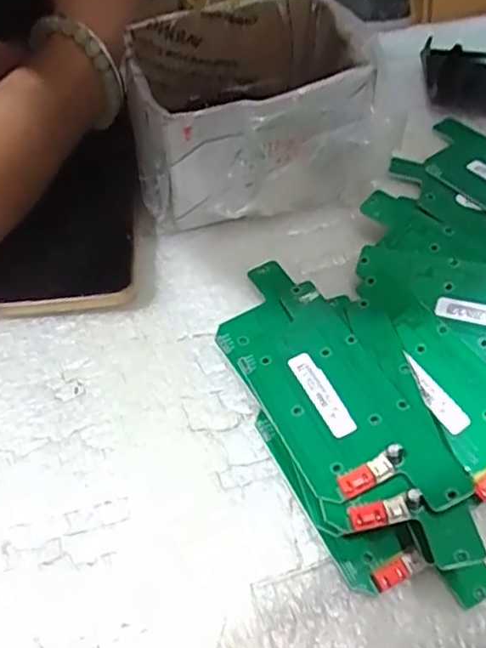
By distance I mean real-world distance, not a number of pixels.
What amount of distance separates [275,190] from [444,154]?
12.5cm

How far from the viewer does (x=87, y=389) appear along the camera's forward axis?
315mm

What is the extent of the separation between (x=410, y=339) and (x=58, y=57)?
0.235m

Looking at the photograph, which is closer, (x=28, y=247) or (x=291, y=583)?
(x=291, y=583)

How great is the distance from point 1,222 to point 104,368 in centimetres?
10.0

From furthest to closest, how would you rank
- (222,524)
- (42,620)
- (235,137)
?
(235,137), (222,524), (42,620)

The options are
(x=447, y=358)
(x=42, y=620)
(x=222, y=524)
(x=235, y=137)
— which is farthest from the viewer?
(x=235, y=137)

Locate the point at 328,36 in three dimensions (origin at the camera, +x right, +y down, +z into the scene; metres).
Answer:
(0.051, -0.170, 0.392)

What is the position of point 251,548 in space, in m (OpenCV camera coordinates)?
(0.004, 0.094, 0.271)

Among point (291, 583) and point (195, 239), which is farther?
point (195, 239)

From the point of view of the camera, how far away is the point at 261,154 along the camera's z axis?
0.352 m

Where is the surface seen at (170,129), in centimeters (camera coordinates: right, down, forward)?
(-3.6, -9.6, 32.7)

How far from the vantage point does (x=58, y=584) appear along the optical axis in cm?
26.3

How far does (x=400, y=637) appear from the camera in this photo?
0.826 feet

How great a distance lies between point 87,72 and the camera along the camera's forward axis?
362 millimetres

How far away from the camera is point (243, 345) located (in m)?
0.324

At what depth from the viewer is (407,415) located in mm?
278

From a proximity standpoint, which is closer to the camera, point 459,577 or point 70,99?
point 459,577

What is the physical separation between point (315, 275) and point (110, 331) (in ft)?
0.384

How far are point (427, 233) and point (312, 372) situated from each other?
0.371 ft

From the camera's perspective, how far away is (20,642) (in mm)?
247

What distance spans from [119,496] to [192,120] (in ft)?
0.597

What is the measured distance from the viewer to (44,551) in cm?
27.0
